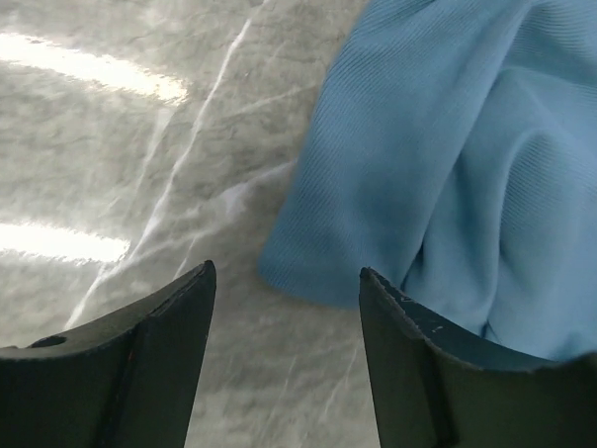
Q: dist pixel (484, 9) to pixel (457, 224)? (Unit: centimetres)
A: 9.0
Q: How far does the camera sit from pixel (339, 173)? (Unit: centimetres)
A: 16.7
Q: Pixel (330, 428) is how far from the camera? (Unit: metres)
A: 0.213
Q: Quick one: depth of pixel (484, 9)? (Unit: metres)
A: 0.158
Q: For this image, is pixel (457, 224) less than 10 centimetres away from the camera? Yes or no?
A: no
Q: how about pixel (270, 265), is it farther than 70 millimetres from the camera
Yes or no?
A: yes
